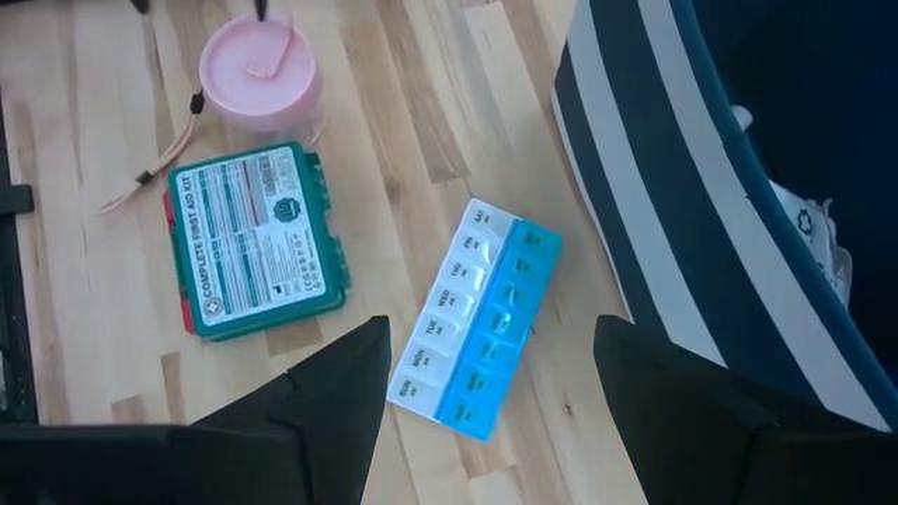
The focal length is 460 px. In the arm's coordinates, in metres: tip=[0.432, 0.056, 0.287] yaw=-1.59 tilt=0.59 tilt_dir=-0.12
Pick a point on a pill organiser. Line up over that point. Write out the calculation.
Pill organiser: pixel (451, 383)
Where the gripper would land: (438, 355)
Offset right in the picture ≈ 0.010 m
Offset up in the picture ≈ -0.023 m
Picture right, in the arm's axes = (cos(yaw), sin(yaw)) = (cos(-1.59), sin(-1.59)) = (-0.019, -1.000)
Picture up, in the arm's axes = (-sin(yaw), cos(yaw)) = (1.000, -0.019)
Move = offset right × picture right + offset up × picture up = 0.010 × (-0.019, -1.000) + (-0.023) × (1.000, -0.019) = (-0.023, -0.010) m
Goal = tip + move = (0.432, 0.056) + (-0.023, -0.010) = (0.409, 0.046) m
Distance to move = √((-0.023)² + (-0.010)²) = 0.025 m
Already lined up (within 0.02 m)? 0.025 ≥ 0.02, so no
